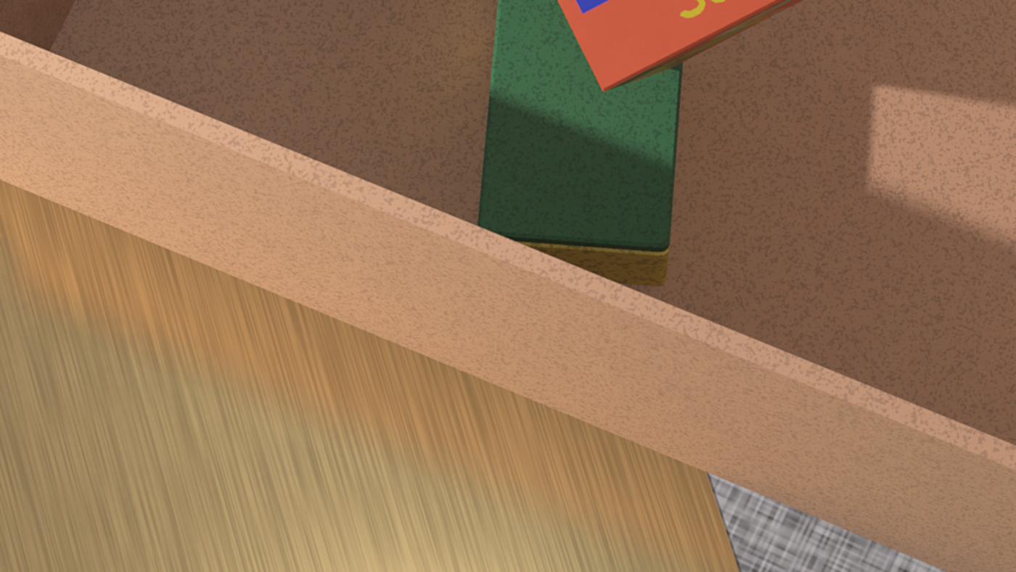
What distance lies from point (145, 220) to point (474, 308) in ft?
0.392

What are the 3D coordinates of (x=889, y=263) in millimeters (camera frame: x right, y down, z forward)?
(117, -7, 1063)

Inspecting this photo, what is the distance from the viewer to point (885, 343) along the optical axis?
3.461ft

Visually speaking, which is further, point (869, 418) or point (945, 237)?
point (945, 237)

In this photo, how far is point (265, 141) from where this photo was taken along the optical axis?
953 millimetres

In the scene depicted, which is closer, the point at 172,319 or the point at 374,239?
the point at 374,239

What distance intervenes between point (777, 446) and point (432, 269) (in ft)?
0.366

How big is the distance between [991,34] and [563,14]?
5.51 inches

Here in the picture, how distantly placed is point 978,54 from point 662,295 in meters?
0.128

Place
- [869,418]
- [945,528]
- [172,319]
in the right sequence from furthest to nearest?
1. [172,319]
2. [945,528]
3. [869,418]

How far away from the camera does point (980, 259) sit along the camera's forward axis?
1063mm

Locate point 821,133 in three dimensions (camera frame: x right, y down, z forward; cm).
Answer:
(9.8, -4.7, 107.7)

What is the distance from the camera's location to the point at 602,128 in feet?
3.404

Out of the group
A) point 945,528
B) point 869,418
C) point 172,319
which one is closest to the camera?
point 869,418

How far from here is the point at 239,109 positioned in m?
1.082

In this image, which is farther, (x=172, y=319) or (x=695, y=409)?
(x=172, y=319)

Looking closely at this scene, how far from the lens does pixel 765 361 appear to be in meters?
0.931

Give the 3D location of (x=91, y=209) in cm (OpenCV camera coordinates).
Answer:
(-12.8, -2.4, 106.6)

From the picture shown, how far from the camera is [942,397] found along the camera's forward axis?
3.442 ft

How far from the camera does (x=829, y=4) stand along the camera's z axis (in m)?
1.091

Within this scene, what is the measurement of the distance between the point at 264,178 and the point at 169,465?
4.90 inches

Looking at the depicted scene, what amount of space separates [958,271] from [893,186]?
0.111ft

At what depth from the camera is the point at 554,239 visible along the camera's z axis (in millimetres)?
1027
